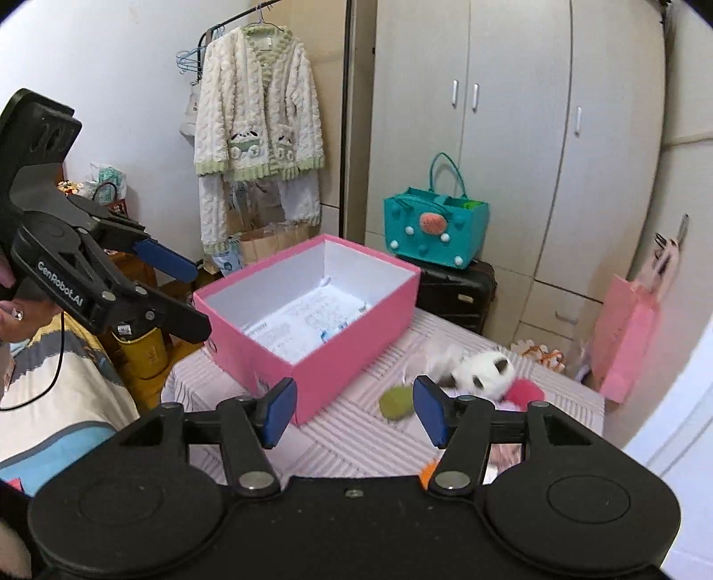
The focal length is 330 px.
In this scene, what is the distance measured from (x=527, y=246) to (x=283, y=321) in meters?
0.92

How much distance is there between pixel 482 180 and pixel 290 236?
2.811 ft

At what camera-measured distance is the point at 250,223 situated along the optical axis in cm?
182.1

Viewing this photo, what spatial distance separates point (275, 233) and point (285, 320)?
987 millimetres

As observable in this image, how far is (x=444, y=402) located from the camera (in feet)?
0.34

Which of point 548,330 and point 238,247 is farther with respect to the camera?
point 238,247

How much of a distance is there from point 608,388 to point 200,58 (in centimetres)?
196.5

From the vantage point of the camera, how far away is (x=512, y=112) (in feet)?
2.81

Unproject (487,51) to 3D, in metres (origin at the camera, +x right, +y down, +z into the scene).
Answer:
(0.442, -0.853, 0.783)

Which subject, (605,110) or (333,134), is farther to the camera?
(333,134)

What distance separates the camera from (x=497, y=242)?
3.641 ft

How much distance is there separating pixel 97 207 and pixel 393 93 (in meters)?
1.15

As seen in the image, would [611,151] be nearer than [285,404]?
No

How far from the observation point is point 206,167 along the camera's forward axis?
1032 mm

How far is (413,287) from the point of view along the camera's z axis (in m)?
0.52

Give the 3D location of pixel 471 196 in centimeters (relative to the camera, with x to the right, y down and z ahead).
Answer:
(41.7, -40.5, 108.0)

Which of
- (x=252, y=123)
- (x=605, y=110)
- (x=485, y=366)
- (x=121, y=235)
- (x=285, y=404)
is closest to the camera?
(x=285, y=404)

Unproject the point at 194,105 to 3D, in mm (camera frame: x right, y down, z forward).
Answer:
(-801, -1031, 1294)

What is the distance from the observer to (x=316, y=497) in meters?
0.05

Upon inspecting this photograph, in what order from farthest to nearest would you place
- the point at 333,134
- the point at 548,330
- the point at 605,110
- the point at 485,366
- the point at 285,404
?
the point at 333,134 → the point at 548,330 → the point at 605,110 → the point at 485,366 → the point at 285,404

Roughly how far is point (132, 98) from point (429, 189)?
4.747 ft

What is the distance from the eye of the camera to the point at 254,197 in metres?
1.73

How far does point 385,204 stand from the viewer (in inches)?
41.37
